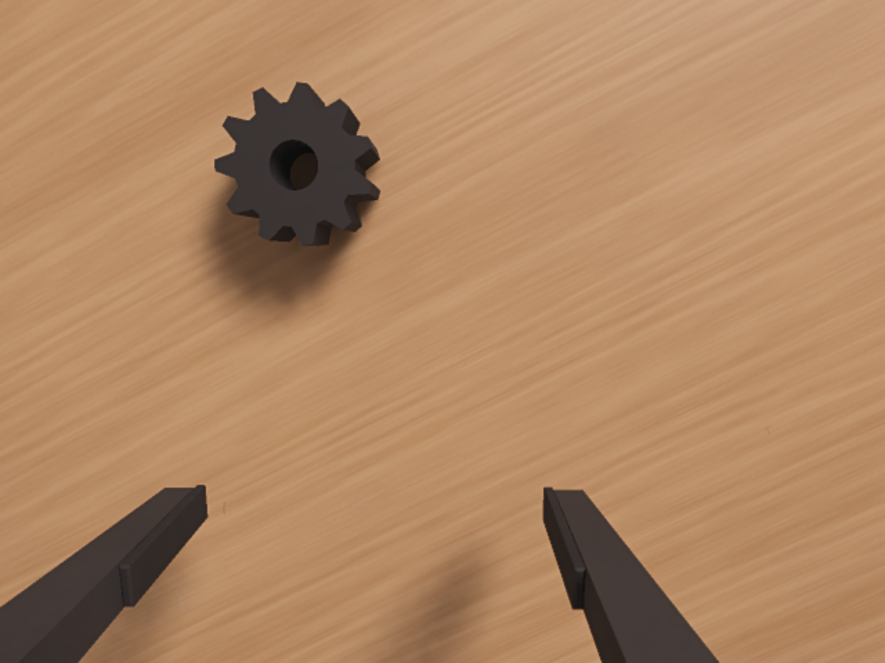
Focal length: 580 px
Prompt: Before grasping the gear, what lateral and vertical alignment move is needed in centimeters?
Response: Left by 2.1 cm; up by 7.4 cm.

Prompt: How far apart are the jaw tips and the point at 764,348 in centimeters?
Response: 10.2 cm.

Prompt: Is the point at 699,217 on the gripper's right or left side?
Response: Right.

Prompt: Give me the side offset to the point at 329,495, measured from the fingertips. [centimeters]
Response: Left by 1.5 cm.

